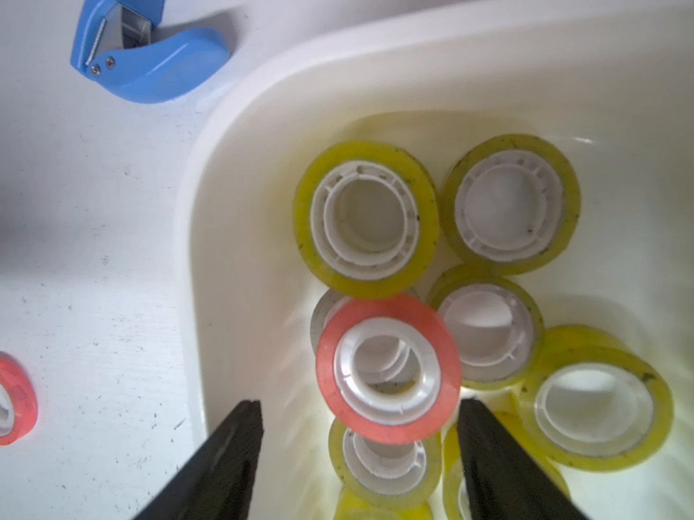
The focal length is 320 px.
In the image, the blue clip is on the left.
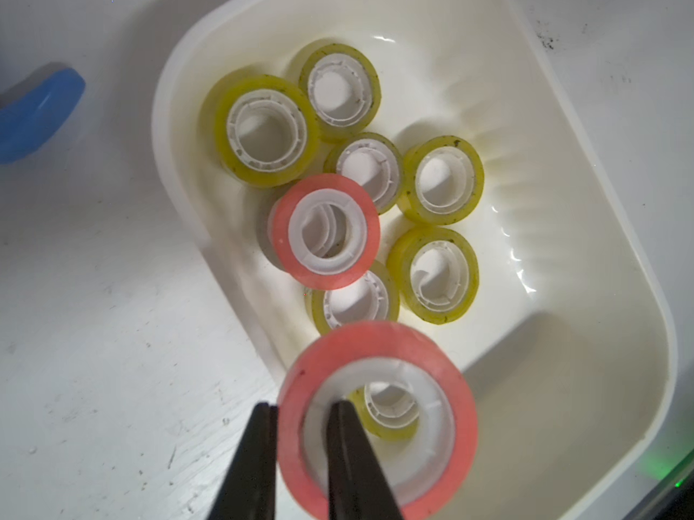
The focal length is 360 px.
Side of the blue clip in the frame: left.
